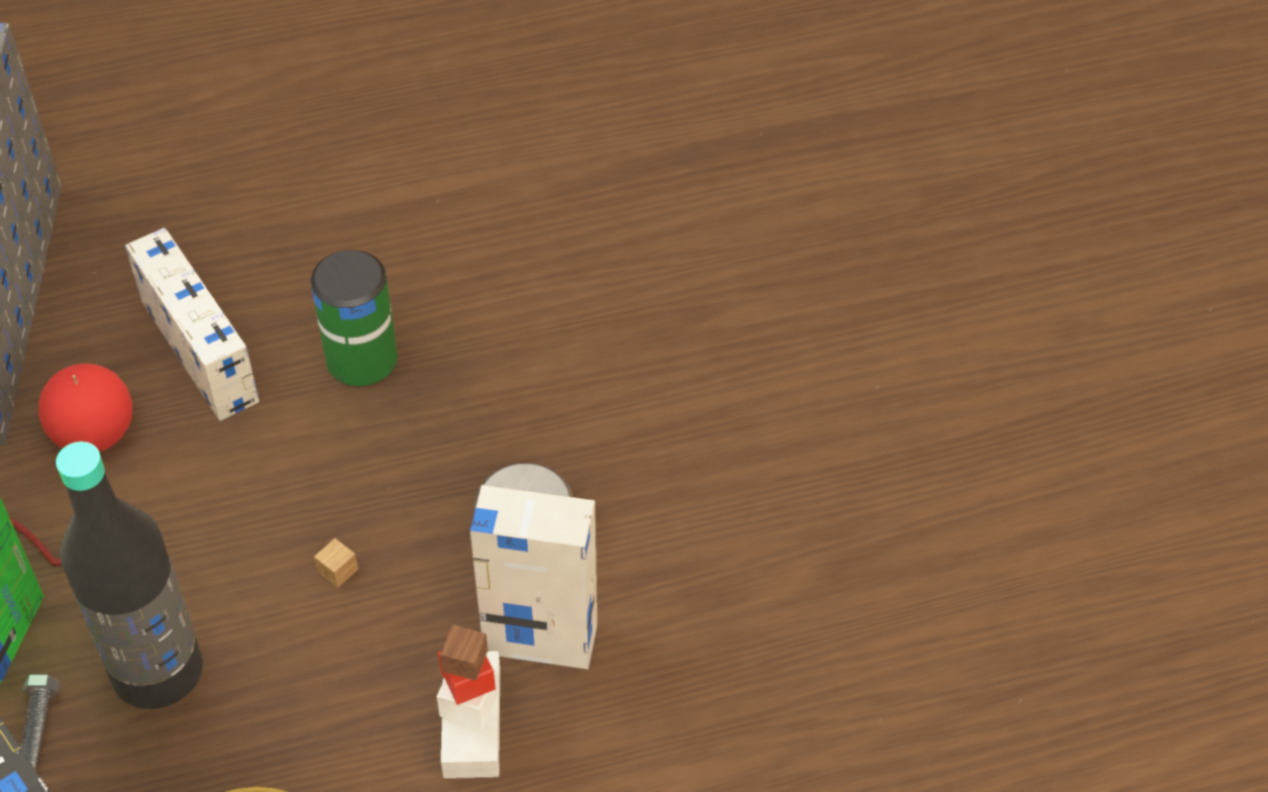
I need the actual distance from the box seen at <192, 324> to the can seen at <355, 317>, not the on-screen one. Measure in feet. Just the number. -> 0.5
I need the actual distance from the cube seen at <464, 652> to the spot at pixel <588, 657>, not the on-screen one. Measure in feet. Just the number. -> 0.5
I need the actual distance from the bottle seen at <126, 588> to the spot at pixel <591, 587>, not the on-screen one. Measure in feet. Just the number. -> 1.2
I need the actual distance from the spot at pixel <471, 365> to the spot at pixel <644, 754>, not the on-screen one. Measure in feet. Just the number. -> 1.4
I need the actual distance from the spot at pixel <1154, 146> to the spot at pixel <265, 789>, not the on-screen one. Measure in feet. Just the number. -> 3.6
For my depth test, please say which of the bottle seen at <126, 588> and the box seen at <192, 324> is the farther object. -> box
